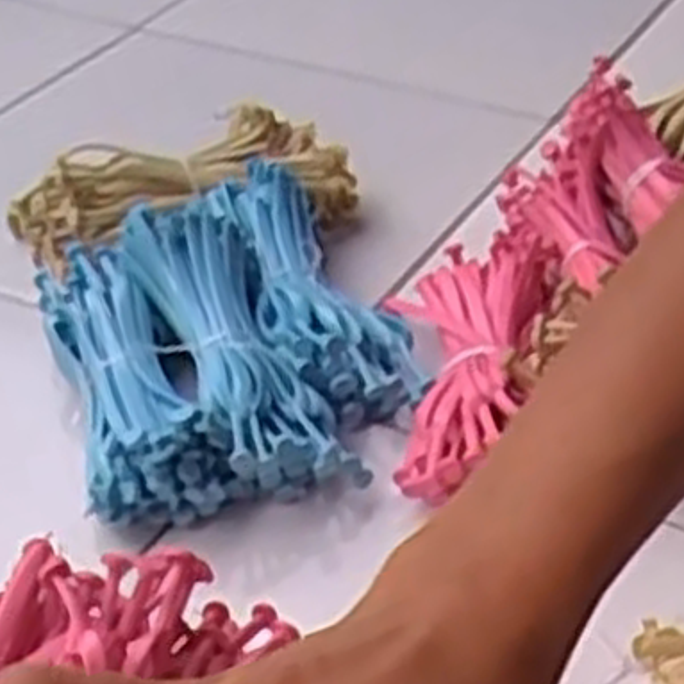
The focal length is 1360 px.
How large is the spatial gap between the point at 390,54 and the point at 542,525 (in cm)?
128.3

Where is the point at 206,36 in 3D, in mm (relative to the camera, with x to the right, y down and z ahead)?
(-121, -269, 1239)

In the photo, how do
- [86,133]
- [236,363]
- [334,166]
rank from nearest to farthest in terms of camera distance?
[236,363] < [334,166] < [86,133]

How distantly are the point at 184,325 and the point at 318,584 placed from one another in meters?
0.16

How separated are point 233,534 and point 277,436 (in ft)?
0.21

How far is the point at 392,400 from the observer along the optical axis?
0.76 m

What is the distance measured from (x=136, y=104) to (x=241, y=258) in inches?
17.50

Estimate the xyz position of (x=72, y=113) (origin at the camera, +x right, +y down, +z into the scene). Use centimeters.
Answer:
(-21.9, -18.4, 112.6)

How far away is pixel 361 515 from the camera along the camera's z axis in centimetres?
72.4

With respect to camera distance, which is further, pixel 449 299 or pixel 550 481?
pixel 449 299

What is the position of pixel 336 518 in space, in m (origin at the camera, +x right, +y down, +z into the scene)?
(-0.003, 0.095, 0.722)

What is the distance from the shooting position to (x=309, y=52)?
1.40 metres

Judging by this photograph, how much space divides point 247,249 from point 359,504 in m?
0.18

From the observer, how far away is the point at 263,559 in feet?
2.36

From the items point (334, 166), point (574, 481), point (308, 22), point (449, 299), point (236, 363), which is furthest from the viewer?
point (308, 22)

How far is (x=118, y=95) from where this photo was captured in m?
1.18

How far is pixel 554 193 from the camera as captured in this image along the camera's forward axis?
85.4 centimetres

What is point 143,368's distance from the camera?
73.8 centimetres

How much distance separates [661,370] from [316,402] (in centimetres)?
40.2

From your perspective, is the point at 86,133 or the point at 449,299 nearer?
the point at 449,299

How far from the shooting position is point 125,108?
1.20 meters

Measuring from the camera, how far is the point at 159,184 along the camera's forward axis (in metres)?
0.88

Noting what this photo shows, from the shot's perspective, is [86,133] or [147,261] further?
[86,133]
